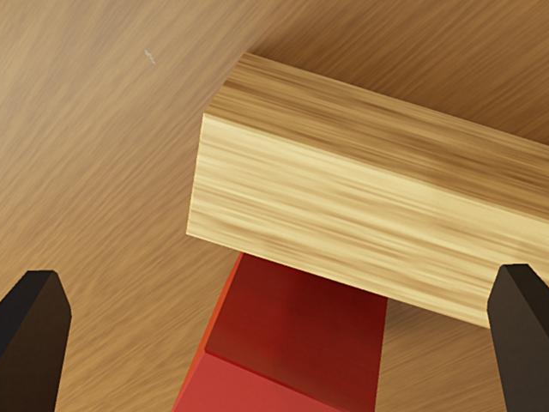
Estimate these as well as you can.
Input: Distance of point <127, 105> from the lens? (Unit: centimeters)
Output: Roughly 22.7cm
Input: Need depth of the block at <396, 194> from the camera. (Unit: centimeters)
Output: Roughly 16.9cm
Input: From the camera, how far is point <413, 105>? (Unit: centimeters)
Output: Roughly 19.7cm
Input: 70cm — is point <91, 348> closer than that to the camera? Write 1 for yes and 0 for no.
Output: 1
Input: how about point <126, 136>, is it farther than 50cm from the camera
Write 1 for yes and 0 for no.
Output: 0
